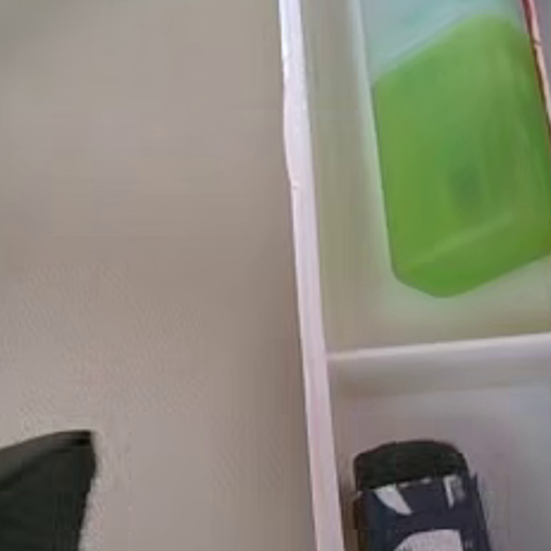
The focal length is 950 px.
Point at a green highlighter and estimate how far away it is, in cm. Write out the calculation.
Location: (461, 115)
Edge pixels: (366, 54), (527, 34)
Apparent size = sqrt((527 - 366)^2 + (54 - 34)^2) = 162 px
Physical size ≈ 2.7 cm
Distance = focal length * physical size / apparent size = 950 * 2.7 / 162 = 15.8 cm
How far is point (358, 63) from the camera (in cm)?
16.8
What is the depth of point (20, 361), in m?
0.15
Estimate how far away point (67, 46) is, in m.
0.17
